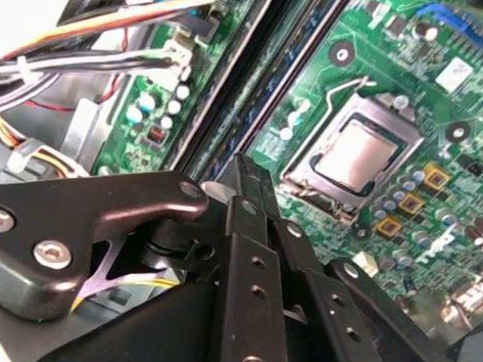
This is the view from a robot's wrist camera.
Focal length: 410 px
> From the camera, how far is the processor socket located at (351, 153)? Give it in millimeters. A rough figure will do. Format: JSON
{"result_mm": 211}
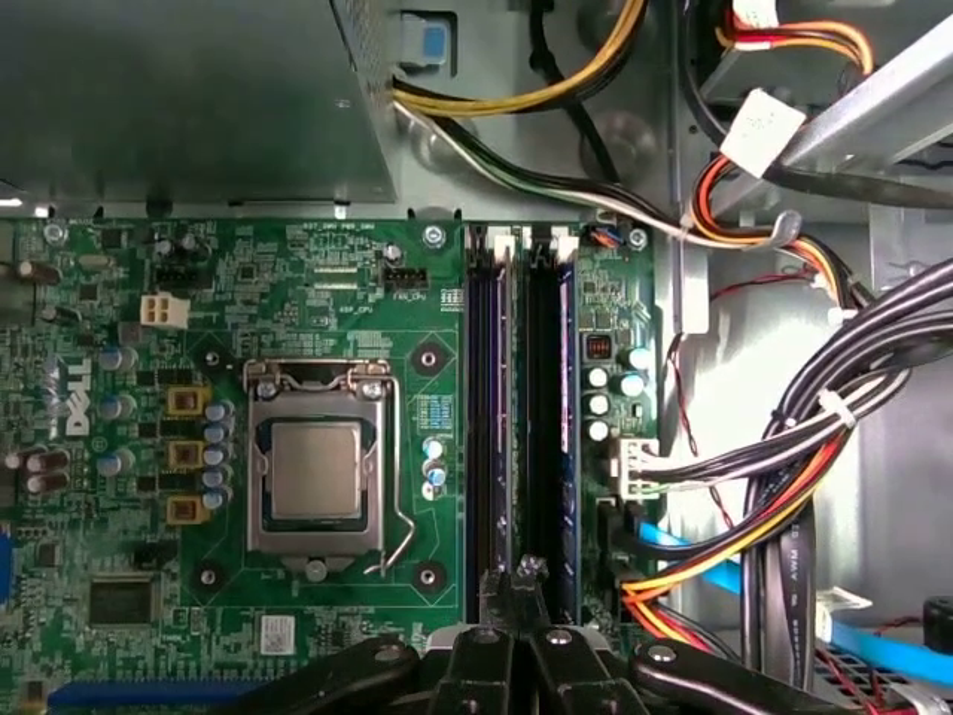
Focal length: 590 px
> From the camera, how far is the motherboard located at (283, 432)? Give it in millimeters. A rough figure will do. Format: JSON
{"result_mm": 200}
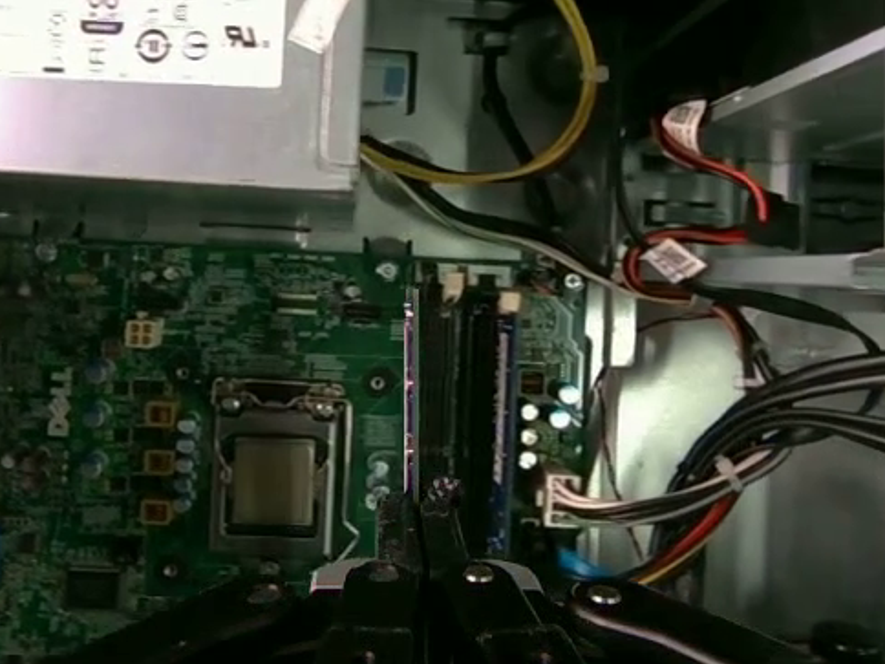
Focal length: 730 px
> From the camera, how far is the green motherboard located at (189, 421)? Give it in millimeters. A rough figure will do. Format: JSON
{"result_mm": 272}
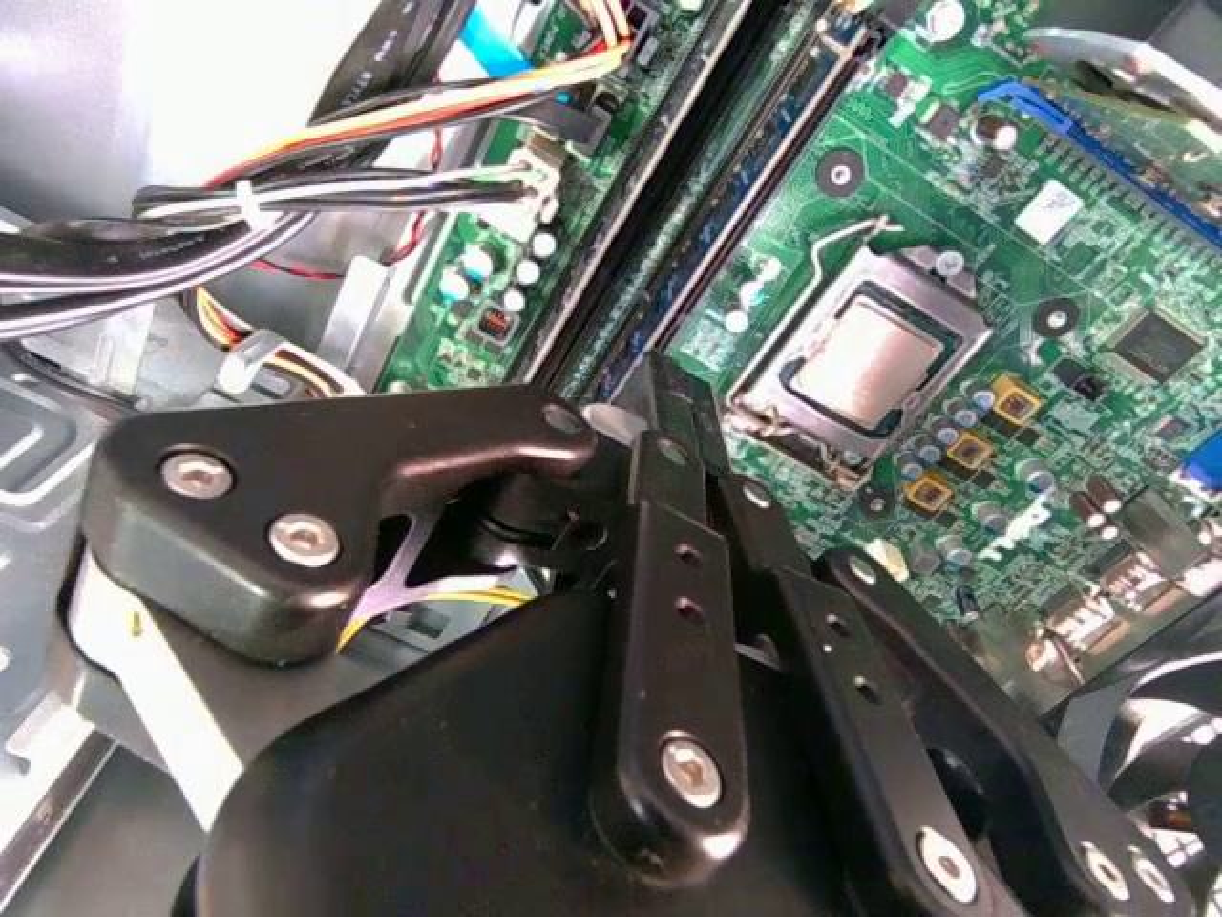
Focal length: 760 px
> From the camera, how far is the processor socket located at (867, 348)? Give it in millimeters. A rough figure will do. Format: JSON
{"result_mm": 211}
